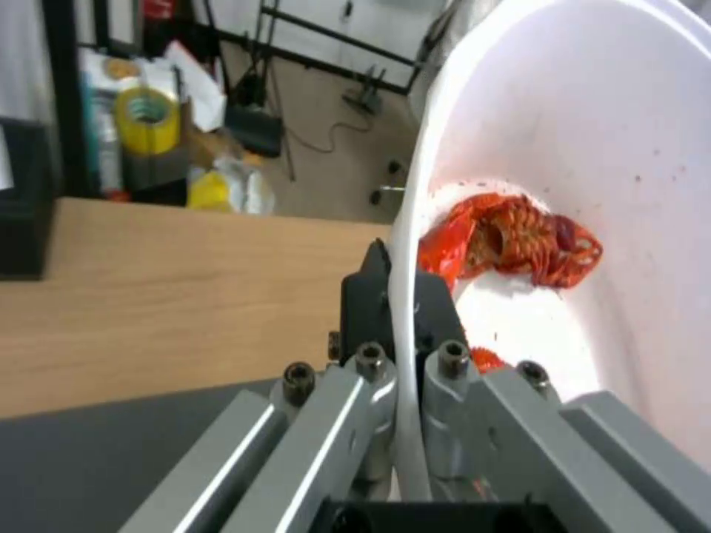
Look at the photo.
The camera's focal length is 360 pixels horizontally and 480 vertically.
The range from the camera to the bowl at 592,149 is 204 mm.
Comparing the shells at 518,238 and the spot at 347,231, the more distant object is the spot at 347,231.
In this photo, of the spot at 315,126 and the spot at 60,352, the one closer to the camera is the spot at 60,352.
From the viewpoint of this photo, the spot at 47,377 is 397 mm away.
